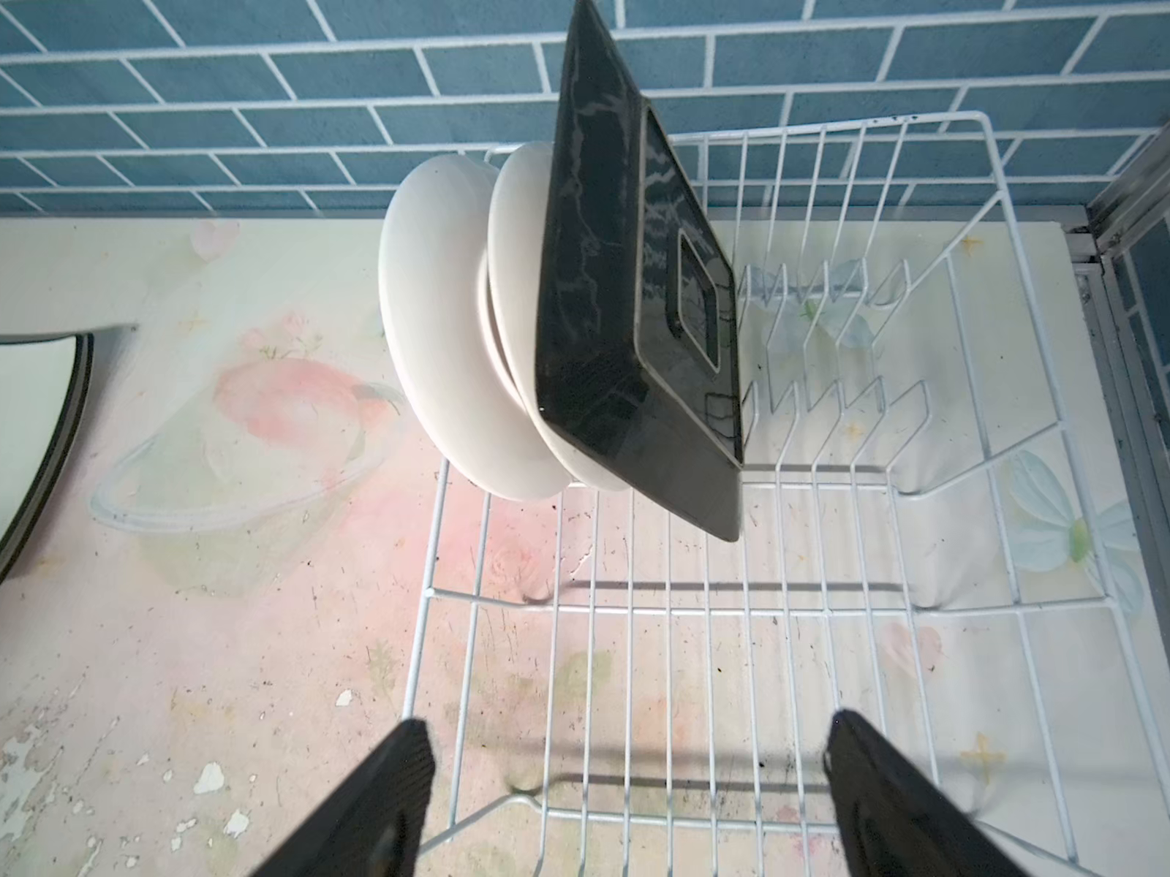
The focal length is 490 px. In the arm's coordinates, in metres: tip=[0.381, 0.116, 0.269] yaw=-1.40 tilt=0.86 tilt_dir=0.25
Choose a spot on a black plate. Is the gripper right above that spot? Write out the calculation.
Black plate: at (616, 304)
Spot straight below the gripper: (653, 690)
Error right in the image ~ -0.007 m
Error up in the image ~ 0.137 m
Image right, in the arm's axes = (cos(yaw), sin(yaw)) = (cos(-1.40), sin(-1.40)) = (0.170, -0.985)
Image up, in the arm's axes = (-sin(yaw), cos(yaw)) = (0.985, 0.170)
Move = error right * image right + error up * image up = -0.007 * (0.170, -0.985) + 0.137 * (0.985, 0.170) = (0.134, 0.030) m
Goal = tip + move = (0.381, 0.116) + (0.134, 0.030) = (0.515, 0.146) m
Distance to move = sqrt(0.134**2 + 0.030**2) = 0.137 m
Lined up (within 0.02 m)? 0.137 >= 0.02, so no
